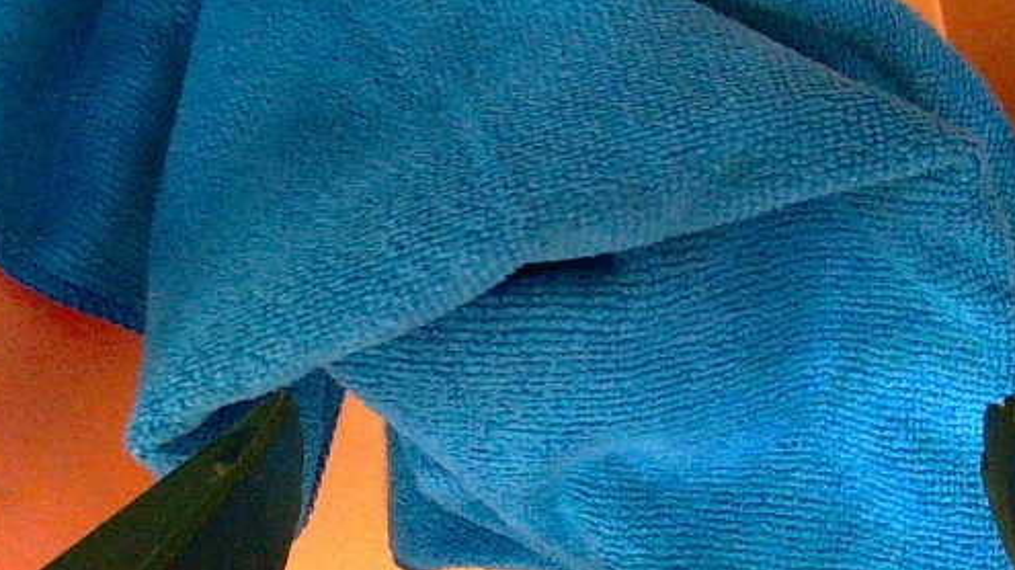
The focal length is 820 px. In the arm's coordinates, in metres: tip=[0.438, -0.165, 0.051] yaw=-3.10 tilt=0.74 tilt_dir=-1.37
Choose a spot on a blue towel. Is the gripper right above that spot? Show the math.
Blue towel: at (349, 62)
Spot straight below the gripper: (636, 414)
Gap right in the image ≈ -0.052 m
Gap up in the image ≈ 0.063 m
Image right, in the arm's axes = (cos(yaw), sin(yaw)) = (cos(-3.10), sin(-3.10)) = (-0.999, -0.042)
Image up, in the arm's axes = (-sin(yaw), cos(yaw)) = (0.042, -0.999)
Move = gap right × image right + gap up × image up = -0.052 × (-0.999, -0.042) + 0.063 × (0.042, -0.999) = (0.055, -0.061) m
Target = tip + move = (0.438, -0.165) + (0.055, -0.061) = (0.493, -0.226) m
Distance to move = √(0.055² + (-0.061)²) = 0.082 m
Lined up (within 0.02 m)? 0.082 ≥ 0.02, so no
